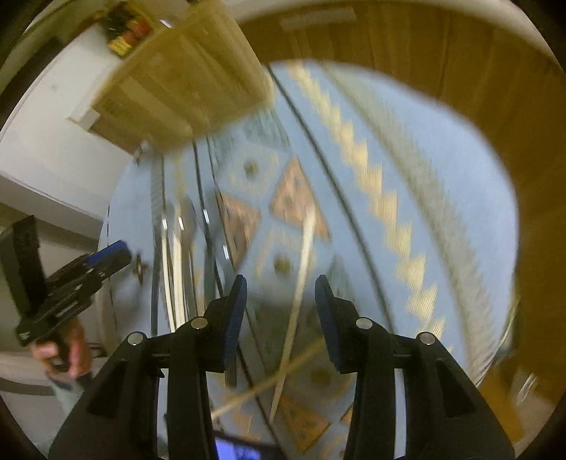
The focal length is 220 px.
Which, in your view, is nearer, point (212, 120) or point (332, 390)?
point (332, 390)

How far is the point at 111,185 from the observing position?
546mm

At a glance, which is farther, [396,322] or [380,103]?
[380,103]

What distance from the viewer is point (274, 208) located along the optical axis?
0.199 m

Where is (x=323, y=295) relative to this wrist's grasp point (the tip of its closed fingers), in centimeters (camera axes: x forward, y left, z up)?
(-2.7, -1.9, 0.5)

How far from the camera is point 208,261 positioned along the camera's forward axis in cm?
21.1

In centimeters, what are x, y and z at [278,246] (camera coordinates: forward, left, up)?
(18.9, 0.3, -1.4)

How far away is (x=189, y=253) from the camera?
22.1 centimetres

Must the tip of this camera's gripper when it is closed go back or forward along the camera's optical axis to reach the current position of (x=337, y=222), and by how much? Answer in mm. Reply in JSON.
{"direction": "forward", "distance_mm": 47}

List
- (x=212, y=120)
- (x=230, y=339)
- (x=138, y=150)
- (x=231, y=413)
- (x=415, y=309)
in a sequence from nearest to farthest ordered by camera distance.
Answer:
(x=230, y=339) < (x=415, y=309) < (x=231, y=413) < (x=212, y=120) < (x=138, y=150)

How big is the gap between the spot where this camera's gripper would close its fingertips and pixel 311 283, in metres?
0.049

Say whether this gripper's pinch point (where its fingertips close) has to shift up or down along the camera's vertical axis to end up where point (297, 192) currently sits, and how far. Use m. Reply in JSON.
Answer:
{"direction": "up", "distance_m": 0.072}

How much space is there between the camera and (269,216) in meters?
0.198

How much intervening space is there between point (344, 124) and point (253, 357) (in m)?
0.240

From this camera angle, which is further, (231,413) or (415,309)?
(231,413)

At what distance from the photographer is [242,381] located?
6.75 inches

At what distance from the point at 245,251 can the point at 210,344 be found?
0.132m

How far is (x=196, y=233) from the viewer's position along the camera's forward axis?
0.224 meters

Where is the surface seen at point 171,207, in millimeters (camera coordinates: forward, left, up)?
(249, 140, 29)

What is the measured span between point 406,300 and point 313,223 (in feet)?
0.332

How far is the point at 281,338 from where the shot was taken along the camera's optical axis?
170mm

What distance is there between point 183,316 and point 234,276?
8.2 centimetres

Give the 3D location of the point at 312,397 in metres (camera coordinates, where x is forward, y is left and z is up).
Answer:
(0.148, -0.027, -0.145)

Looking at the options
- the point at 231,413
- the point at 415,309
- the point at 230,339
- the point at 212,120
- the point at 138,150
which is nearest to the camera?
the point at 230,339

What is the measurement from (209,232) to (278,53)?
0.399m

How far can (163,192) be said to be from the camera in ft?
0.858

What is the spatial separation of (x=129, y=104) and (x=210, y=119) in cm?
10.5
